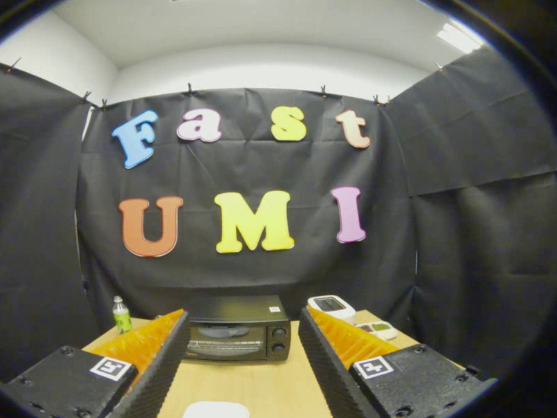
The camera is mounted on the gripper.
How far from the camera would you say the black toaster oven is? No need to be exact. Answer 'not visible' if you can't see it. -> approx. 51 centimeters
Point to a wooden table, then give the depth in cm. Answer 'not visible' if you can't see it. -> column 274, row 387, 40 centimeters
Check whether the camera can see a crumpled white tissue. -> no
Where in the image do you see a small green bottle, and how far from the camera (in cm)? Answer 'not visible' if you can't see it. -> column 121, row 314, 54 centimeters
